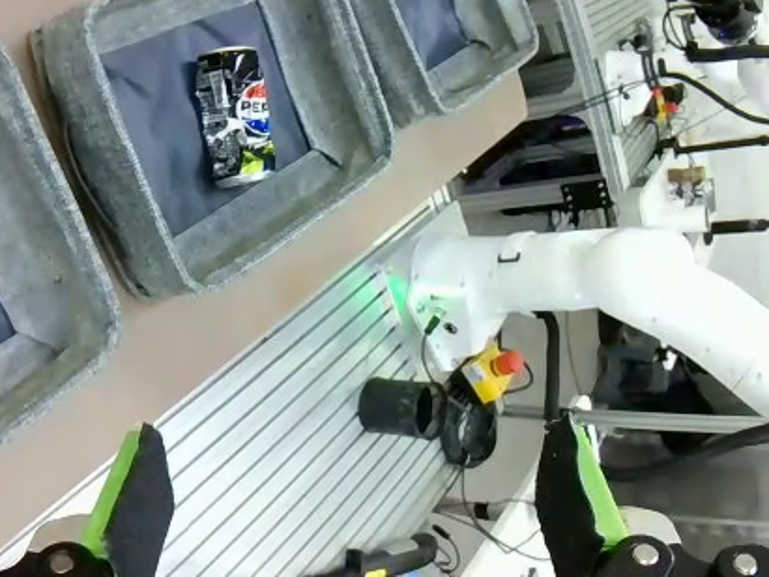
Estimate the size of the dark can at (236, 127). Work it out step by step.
True size ≈ 11.3 cm
Opposite edges: (224, 50), (246, 185)
Size in pixels = √((246 - 224)² + (185 - 50)²) = 137 px
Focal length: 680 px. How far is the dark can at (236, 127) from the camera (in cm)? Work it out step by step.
Depth = focal length · true size / size in pixels = 680 · 11.3 / 137 = 56.1 cm
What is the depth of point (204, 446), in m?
0.735
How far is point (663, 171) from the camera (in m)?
2.092
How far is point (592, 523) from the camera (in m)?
0.105
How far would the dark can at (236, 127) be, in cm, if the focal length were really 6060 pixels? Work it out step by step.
Depth = focal length · true size / size in pixels = 6060 · 11.3 / 137 = 499.8 cm
